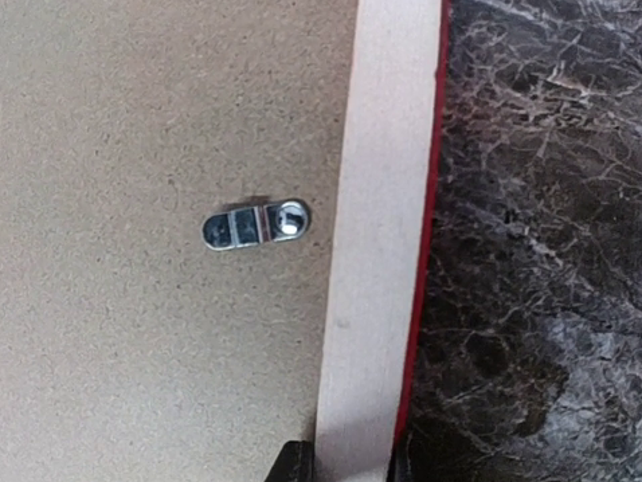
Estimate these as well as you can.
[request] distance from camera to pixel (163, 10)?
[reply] 4.3 inches
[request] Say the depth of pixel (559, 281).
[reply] 3.5 inches
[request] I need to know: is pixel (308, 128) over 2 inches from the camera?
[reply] yes
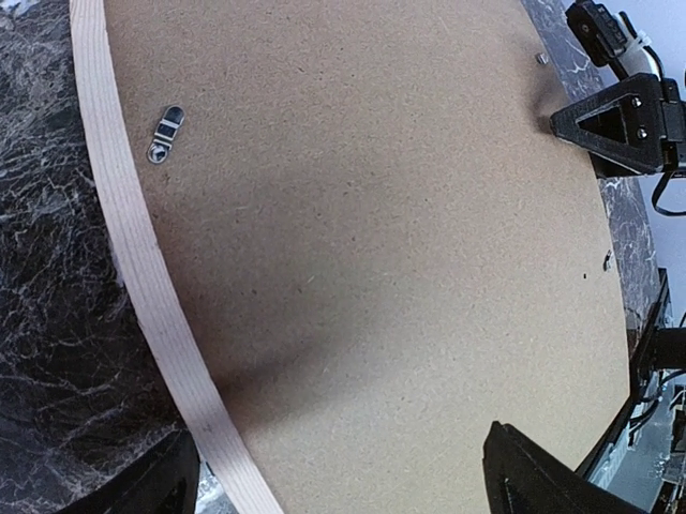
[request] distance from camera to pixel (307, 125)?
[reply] 5.8 inches
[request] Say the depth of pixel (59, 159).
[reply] 4.5 inches
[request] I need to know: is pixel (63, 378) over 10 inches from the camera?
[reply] no
